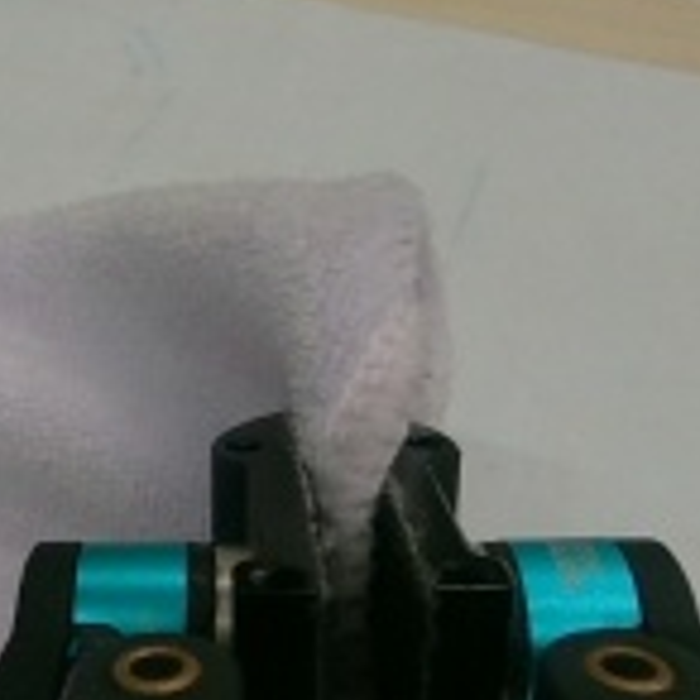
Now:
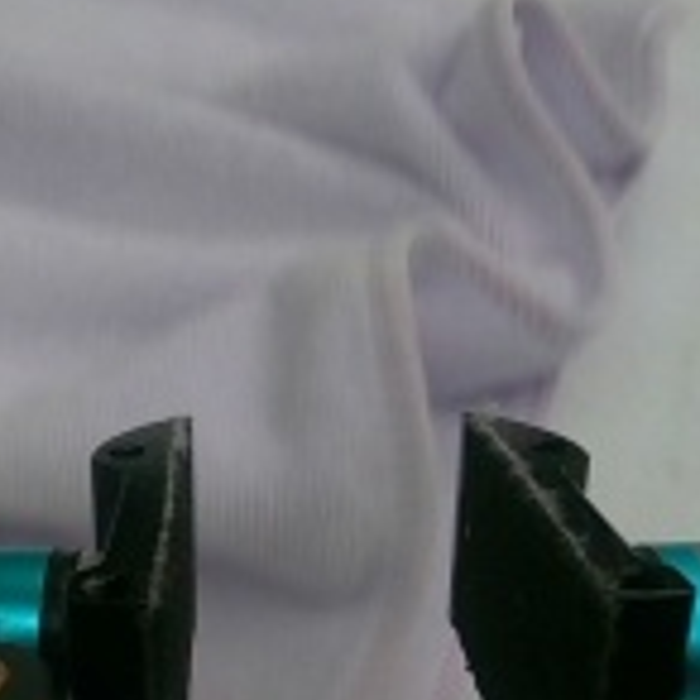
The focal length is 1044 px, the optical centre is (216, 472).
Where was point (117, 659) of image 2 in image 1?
on the gripper
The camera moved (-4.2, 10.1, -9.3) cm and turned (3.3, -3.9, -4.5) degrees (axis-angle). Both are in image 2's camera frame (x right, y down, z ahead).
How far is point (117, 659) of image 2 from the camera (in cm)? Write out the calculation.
In image 1: it moves with the camera, so can't triangulate
Depth by eye ≈ 7.5 cm
